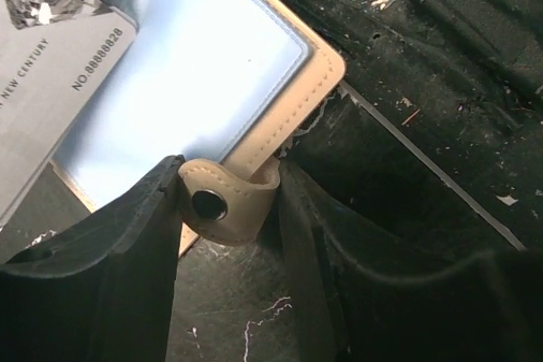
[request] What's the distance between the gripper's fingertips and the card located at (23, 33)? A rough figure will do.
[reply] The fingertips are 78 mm from the card located at (23, 33).
